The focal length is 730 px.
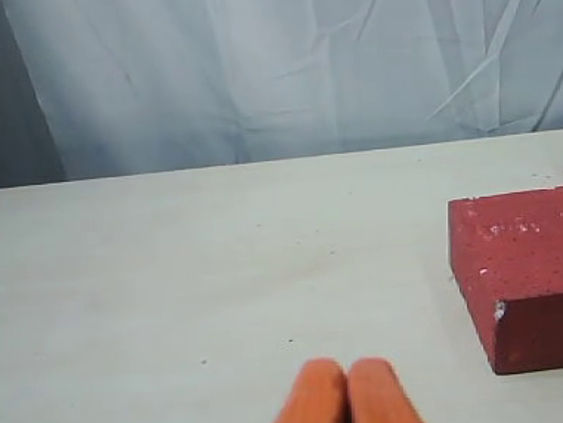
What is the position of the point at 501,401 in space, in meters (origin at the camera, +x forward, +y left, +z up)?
(0.372, -0.115, -0.099)

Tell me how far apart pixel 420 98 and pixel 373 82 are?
48 millimetres

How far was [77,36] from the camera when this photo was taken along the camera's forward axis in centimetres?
69.1

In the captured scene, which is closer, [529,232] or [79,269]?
[529,232]

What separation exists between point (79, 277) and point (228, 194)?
0.506 ft

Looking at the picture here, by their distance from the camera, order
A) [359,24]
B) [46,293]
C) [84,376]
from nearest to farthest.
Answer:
[84,376], [46,293], [359,24]

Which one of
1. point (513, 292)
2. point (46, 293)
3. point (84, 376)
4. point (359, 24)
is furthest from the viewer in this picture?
point (359, 24)

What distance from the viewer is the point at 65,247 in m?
0.599

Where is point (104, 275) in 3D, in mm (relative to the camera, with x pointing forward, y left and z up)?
(549, 130, -48)

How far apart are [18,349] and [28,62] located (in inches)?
12.93

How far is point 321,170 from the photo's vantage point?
0.667m

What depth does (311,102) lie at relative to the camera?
0.700 meters

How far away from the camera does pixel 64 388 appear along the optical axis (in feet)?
1.438

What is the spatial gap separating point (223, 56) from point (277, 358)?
13.67 inches

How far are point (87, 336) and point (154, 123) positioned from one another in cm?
29.4

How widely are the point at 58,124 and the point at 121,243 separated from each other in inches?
7.97

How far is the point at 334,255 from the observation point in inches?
20.76

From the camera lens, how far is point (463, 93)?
0.684 m

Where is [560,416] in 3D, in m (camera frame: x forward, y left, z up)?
(0.357, -0.141, -0.103)

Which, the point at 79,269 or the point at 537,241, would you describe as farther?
the point at 79,269

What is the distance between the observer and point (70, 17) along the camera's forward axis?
0.684m

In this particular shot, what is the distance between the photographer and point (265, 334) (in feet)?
1.492

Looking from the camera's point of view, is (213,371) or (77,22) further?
(77,22)
